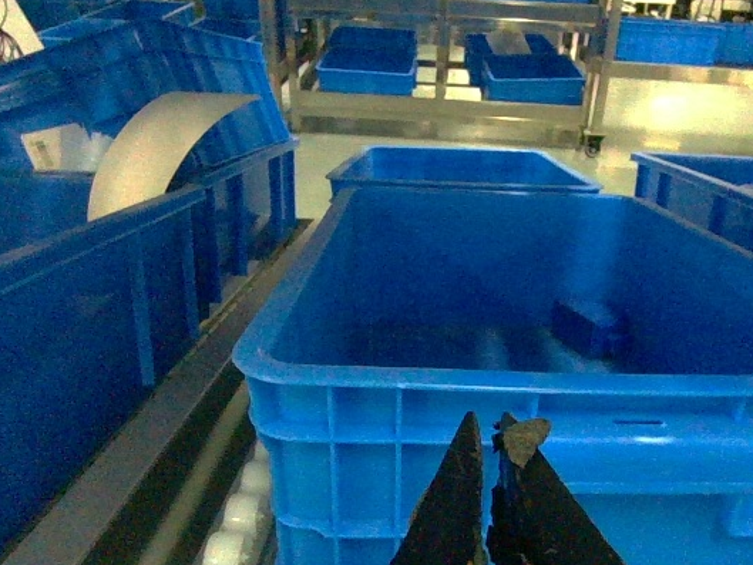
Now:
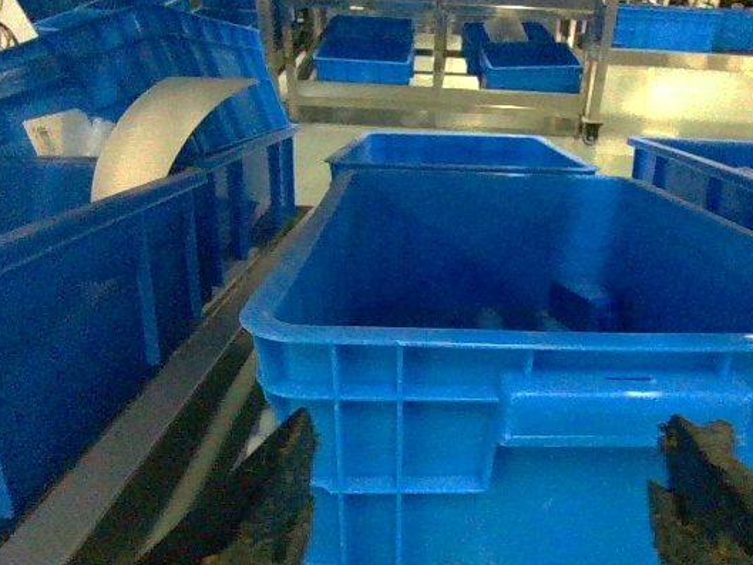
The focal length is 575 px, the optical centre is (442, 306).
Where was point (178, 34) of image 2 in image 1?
[179, 49]
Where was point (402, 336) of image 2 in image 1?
[401, 378]
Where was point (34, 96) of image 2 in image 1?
[33, 110]
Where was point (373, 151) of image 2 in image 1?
[374, 166]
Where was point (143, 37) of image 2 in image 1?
[143, 52]
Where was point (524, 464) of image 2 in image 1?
hidden
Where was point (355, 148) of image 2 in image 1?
[356, 163]
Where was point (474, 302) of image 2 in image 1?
[475, 321]
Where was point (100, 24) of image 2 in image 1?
[99, 39]
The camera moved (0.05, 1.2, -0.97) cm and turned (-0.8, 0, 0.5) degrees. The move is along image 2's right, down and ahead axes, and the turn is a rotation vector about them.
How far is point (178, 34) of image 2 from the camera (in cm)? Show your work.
Same point in image 1: (179, 49)
Lens distortion: small
Without the rotation = (179, 49) rotated by (0.8, 0, -0.5) degrees = (175, 42)
Parallax in y = 42 - 34 = 8 px, too small to triangulate
Estimated depth ≈ 64.1 cm
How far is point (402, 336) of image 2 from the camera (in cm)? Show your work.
Same point in image 1: (401, 378)
Lens distortion: small
Without the rotation = (401, 378) rotated by (0.8, 0, -0.5) degrees = (402, 370)
Parallax in y = 370 - 336 = 34 px
Pixels from centre = 370 - 306 = 64 px
Depth = (focal length × move down - pixels from centre × move ahead) / parallax = (575 × 1.2 - 64 × (-0.97)) / 34 = (690 - (-62.08)) / 34 = 752.08 / 34 = 22.1 cm
